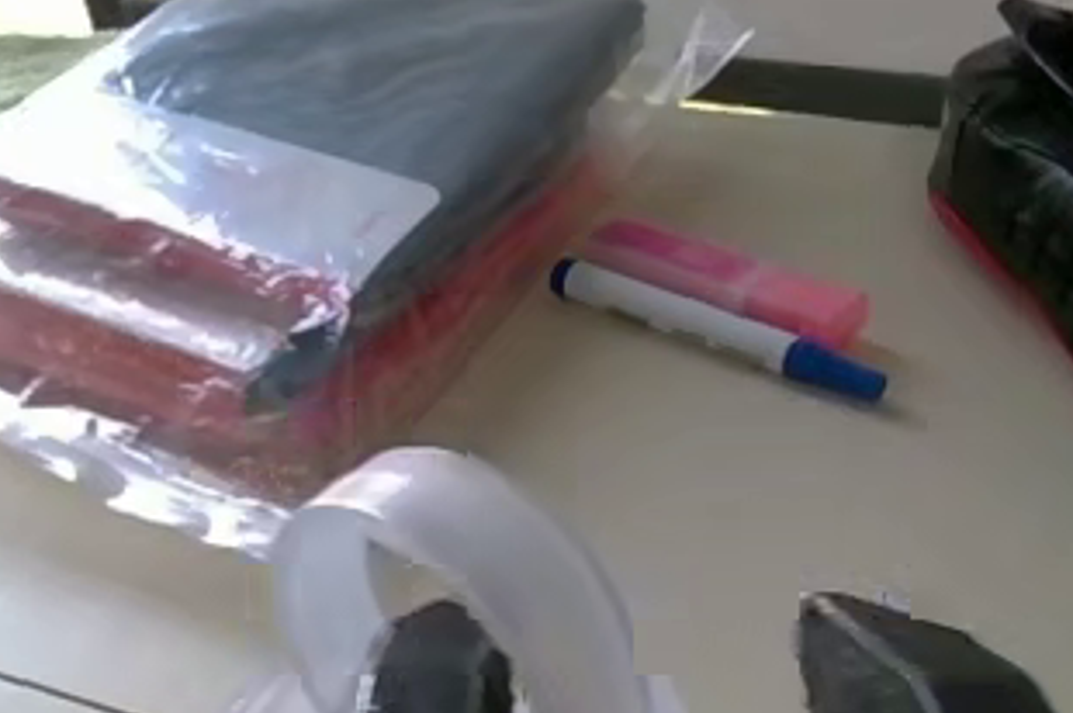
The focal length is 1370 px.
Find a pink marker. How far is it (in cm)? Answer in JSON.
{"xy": [770, 295], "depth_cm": 43.8}
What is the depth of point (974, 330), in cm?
43.6
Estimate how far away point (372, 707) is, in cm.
7.6
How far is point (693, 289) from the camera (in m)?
0.45
